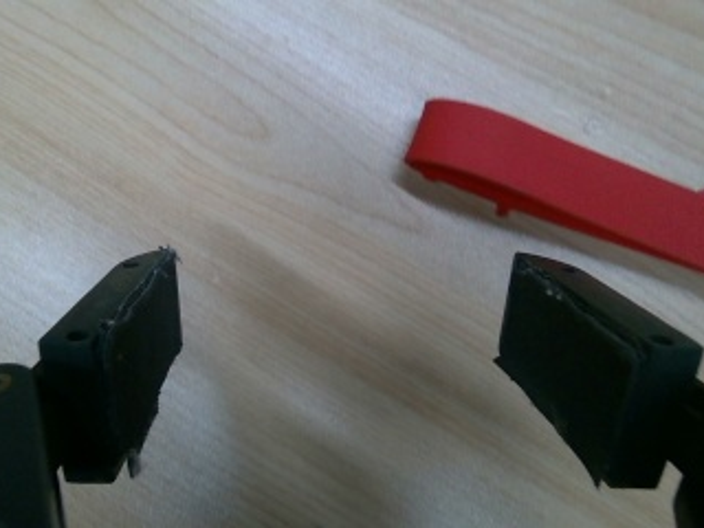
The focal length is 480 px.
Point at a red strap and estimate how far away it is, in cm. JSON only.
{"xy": [480, 150], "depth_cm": 11.1}
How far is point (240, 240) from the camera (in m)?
0.127
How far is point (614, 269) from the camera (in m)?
0.123
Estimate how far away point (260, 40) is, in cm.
13.0
